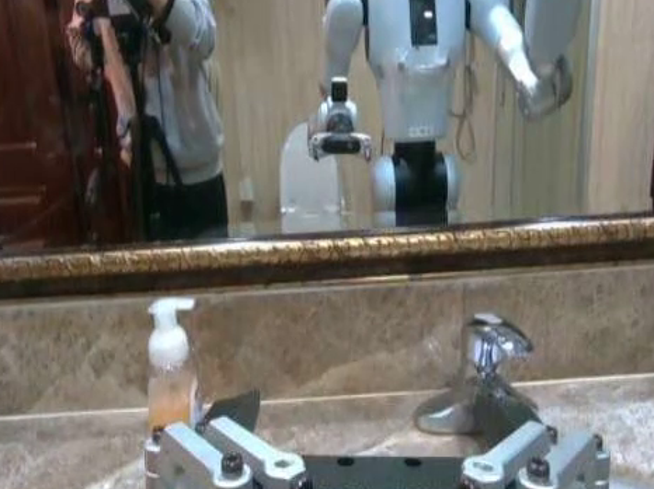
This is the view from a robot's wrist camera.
Between the spot at pixel (573, 360) and the faucet at (477, 383), the lens is nearest to the faucet at (477, 383).
The pump bottle at (171, 367) sits 47.0 cm from the camera.
The spot at pixel (155, 363) sits 46.6 cm from the camera.
The spot at pixel (52, 199) has a depth from the camera of 168.7 cm.
